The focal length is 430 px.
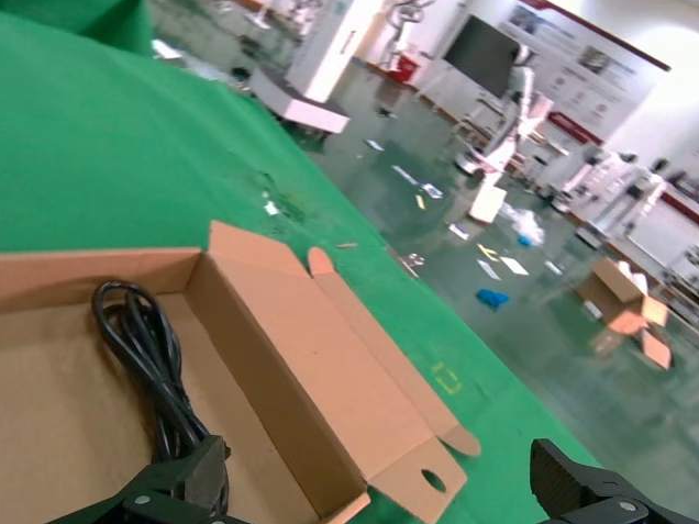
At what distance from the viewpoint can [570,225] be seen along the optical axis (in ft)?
20.484

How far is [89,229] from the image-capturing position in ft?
1.288

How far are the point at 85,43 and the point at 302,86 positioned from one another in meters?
2.439

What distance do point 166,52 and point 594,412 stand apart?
12.217ft

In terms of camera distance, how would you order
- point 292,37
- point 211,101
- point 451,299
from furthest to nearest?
point 292,37
point 451,299
point 211,101

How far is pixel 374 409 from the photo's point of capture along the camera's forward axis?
0.380 m

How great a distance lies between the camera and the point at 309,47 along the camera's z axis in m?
2.915

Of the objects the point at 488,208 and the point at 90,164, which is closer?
the point at 90,164

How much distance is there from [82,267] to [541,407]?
580 mm

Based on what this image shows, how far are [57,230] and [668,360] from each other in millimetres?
4854

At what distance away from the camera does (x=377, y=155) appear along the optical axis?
13.108 feet

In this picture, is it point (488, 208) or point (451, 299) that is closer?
point (451, 299)

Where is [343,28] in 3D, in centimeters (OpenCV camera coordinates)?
(-3.8, -151.1, 277.0)

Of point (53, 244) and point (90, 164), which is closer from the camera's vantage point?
point (53, 244)

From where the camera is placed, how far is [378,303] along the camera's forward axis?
575mm

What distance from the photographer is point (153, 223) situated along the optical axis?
0.448 meters

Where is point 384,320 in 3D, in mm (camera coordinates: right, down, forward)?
(45, 75, 553)

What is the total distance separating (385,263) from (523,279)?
315.2 cm

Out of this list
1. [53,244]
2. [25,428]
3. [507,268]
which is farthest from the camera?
[507,268]

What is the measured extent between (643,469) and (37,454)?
2.798 meters

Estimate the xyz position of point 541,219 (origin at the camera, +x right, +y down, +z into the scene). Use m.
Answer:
(2.505, -0.559, 5.592)

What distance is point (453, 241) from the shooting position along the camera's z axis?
3315mm

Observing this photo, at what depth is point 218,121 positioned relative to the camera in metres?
0.741
